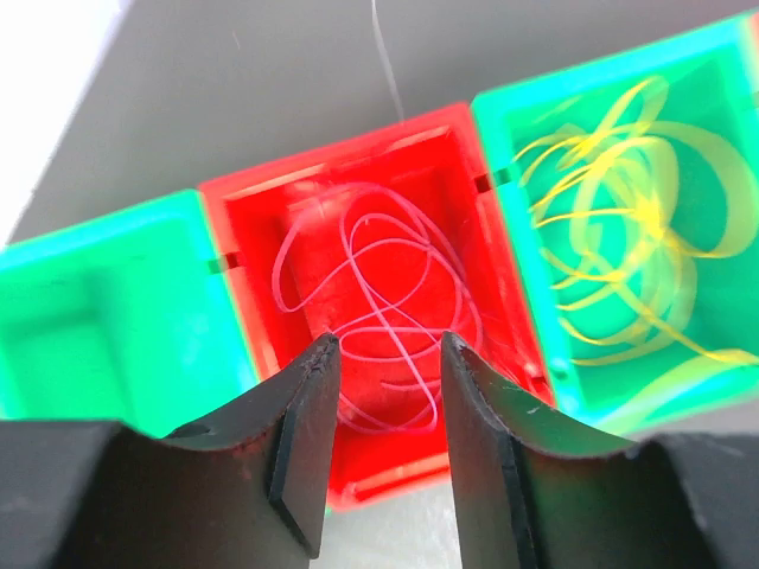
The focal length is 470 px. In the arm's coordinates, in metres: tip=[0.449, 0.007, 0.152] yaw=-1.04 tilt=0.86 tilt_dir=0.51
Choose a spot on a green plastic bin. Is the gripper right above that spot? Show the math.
Green plastic bin: at (120, 328)
Going straight down, the gripper lands at: (385, 315)
Gap right in the image ≈ -0.162 m
Gap up in the image ≈ -0.008 m
Image right, in the arm's axes = (cos(yaw), sin(yaw)) = (cos(-1.04), sin(-1.04)) = (0.506, -0.862)
Image up, in the arm's axes = (-sin(yaw), cos(yaw)) = (0.862, 0.506)
Move = gap right × image right + gap up × image up = -0.162 × (0.506, -0.862) + (-0.008) × (0.862, 0.506) = (-0.089, 0.136) m
Target = tip + move = (0.449, 0.007) + (-0.089, 0.136) = (0.360, 0.143) m
Distance to move = √((-0.089)² + 0.136²) = 0.163 m
Lined up (within 0.02 m)? 0.163 ≥ 0.02, so no
